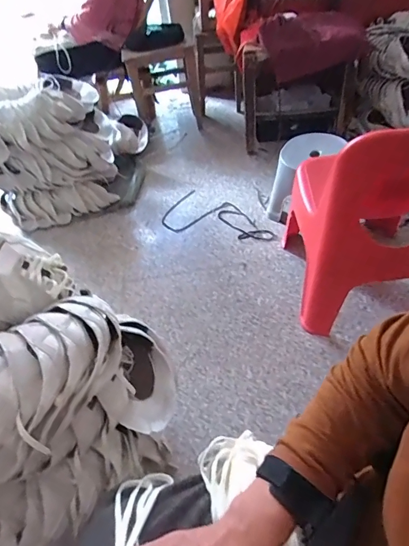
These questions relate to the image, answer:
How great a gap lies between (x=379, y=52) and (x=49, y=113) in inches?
47.57

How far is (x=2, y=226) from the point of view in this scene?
2.388 meters

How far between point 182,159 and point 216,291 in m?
0.769

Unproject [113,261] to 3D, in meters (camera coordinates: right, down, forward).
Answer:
(-0.317, -0.043, 1.345)

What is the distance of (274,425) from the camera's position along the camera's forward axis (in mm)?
954

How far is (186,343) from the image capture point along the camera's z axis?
1.115 meters

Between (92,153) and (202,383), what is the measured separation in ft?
3.146

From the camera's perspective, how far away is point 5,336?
1.868 ft

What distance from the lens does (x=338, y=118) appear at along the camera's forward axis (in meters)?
1.624

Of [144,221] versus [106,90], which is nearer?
[144,221]

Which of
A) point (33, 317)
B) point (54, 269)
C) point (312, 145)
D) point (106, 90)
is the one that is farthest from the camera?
point (106, 90)

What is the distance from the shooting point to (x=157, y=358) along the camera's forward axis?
75.0cm

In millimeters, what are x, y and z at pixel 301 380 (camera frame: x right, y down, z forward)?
(245, 270, 1016)

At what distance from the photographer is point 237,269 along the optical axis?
1267 mm

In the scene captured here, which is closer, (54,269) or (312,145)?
(54,269)

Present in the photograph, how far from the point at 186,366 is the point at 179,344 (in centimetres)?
7.4

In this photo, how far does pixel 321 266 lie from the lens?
0.962 meters

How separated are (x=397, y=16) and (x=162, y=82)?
1.134m

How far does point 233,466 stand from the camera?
0.490 m

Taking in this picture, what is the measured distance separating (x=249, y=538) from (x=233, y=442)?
170mm

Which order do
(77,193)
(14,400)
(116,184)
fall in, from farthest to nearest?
(116,184) → (77,193) → (14,400)

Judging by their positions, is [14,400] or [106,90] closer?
[14,400]

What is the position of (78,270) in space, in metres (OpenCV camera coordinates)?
(-0.438, -0.010, 1.333)
